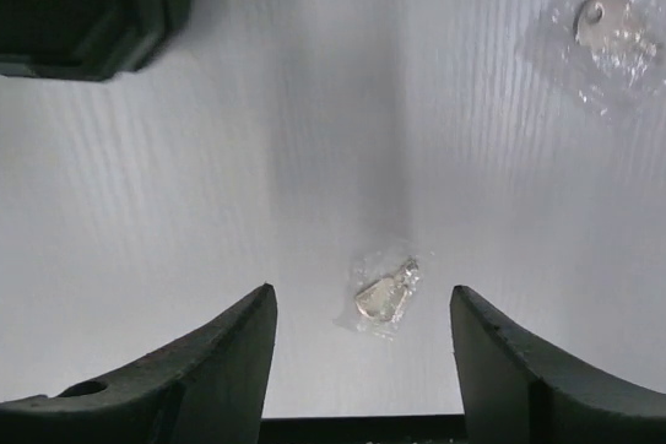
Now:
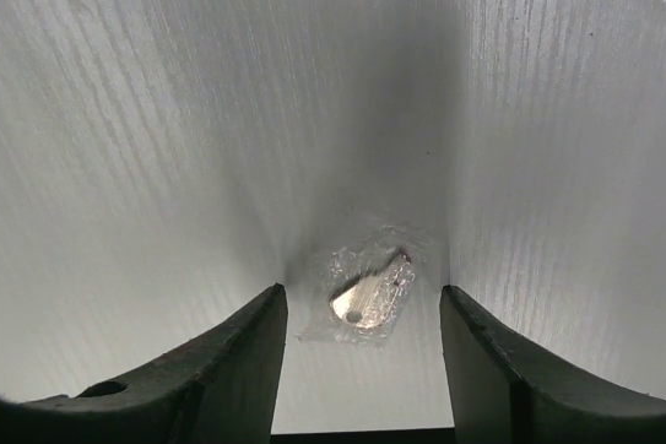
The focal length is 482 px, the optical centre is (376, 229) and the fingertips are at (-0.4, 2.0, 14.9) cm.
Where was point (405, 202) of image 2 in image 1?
[415, 224]
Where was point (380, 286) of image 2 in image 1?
[394, 287]
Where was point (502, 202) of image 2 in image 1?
[483, 227]
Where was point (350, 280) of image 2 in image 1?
[371, 281]
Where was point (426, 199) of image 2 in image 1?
[430, 221]
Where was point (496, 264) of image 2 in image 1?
[478, 273]
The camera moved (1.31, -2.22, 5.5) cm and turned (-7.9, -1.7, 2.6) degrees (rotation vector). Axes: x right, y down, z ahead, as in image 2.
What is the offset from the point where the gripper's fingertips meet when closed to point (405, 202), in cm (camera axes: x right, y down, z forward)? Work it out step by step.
Same point in image 1: (415, 224)
Lens distortion: small
Corrected for the turn = (415, 224) rotated by (7.9, 1.7, -2.6) degrees = (428, 155)
Shift in y = 155 - 202 = -47 px
Pixels from centre = 155 - 229 = -74 px
Depth = (focal length * move down - pixels from centre * move ahead) / shift = (482 * (-2.22) - (-74) * 5.5) / (-47) = (-1070.04 - (-407)) / (-47) = -663.04 / (-47) = 14.1 cm
Right of the camera = (x - centre x) * depth / focal length = (405 - 376) * 14.1 / 482 = 0.8 cm
Down from the camera = (y - centre y) * depth / focal length = (202 - 229) * 14.1 / 482 = -0.8 cm
Offset = (right, down, depth) - fingertips = (0.8, -0.8, 14.1) - (-0.4, 2.0, 14.9) = (1.2, -2.8, -0.8) cm
Between the fingers? no
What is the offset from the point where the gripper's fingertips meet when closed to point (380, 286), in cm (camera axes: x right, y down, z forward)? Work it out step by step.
Same point in image 1: (394, 287)
Lens distortion: small
Corrected for the turn = (394, 287) rotated by (7.9, 1.7, -2.6) degrees = (409, 219)
Shift in y = 219 - 286 = -67 px
Pixels from centre = 219 - 229 = -10 px
Depth = (focal length * move down - pixels from centre * move ahead) / shift = (482 * (-2.22) - (-10) * 5.5) / (-67) = (-1070.04 - (-55)) / (-67) = -1015.04 / (-67) = 15.1 cm
Right of the camera = (x - centre x) * depth / focal length = (380 - 376) * 15.1 / 482 = 0.1 cm
Down from the camera = (y - centre y) * depth / focal length = (286 - 229) * 15.1 / 482 = 1.8 cm
Offset = (right, down, depth) - fingertips = (0.1, 1.8, 15.1) - (-0.4, 2.0, 14.9) = (0.5, -0.2, 0.2) cm
Between the fingers? yes
